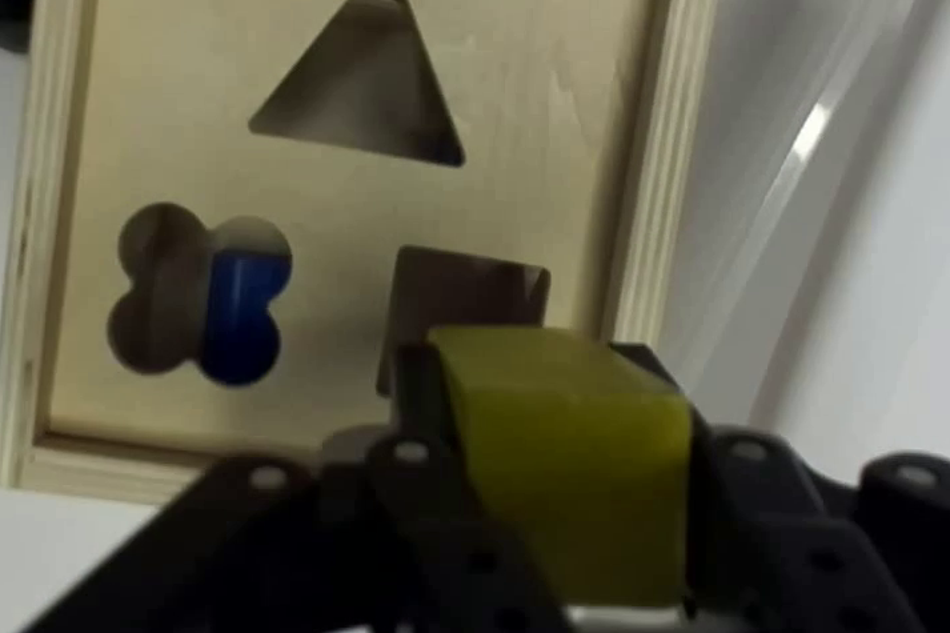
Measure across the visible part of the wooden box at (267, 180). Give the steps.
Physical size ≈ 14.3 cm
Edges: (20, 153), (676, 225)
Size in pixels = √((676 − 20)² + (225 − 153)²) = 660 px
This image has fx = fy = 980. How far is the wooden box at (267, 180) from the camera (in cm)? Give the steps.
Distance from the camera = focal length × physical size ÷ size in pixels = 980 × 14.3 ÷ 660 = 21.2 cm
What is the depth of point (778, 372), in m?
0.242
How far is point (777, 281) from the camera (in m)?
0.246
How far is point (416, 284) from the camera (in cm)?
22.0
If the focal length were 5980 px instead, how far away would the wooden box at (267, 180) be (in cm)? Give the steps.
Distance from the camera = focal length × physical size ÷ size in pixels = 5980 × 14.3 ÷ 660 = 129.6 cm
